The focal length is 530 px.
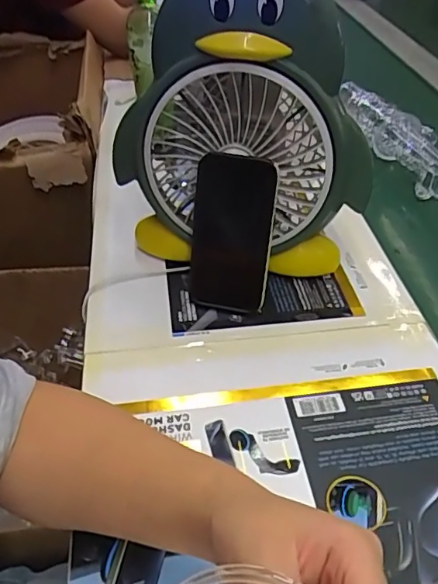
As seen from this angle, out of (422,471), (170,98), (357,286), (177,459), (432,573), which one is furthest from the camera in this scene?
(357,286)

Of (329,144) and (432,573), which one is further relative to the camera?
(329,144)

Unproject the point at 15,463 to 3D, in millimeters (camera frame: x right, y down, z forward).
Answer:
(-132, 112, 350)

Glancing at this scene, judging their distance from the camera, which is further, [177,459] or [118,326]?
[118,326]

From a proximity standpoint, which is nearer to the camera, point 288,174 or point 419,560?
point 419,560

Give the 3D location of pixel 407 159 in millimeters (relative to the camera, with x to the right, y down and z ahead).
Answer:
(272, -191, 764)

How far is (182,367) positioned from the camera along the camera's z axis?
0.476 meters

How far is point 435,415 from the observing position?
0.438m

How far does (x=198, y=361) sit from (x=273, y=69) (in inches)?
10.39

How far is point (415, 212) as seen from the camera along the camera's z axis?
0.781m

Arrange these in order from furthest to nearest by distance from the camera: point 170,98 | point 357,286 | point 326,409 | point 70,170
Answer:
point 70,170 → point 357,286 → point 170,98 → point 326,409

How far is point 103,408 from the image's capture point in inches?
14.41

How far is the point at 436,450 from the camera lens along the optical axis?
41.5 cm

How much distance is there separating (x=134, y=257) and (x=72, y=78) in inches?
26.22

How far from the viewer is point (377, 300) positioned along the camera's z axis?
54.6 cm

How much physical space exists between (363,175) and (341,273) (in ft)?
0.381

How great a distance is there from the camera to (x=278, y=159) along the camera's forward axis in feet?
1.695

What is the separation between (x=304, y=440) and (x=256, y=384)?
2.73 inches

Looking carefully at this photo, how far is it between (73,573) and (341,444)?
0.216 m

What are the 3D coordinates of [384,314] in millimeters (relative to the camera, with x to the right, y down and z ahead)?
(166, 23, 530)

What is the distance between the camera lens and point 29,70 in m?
1.123

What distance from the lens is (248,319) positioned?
52.7 cm

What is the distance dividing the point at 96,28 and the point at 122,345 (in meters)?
0.826
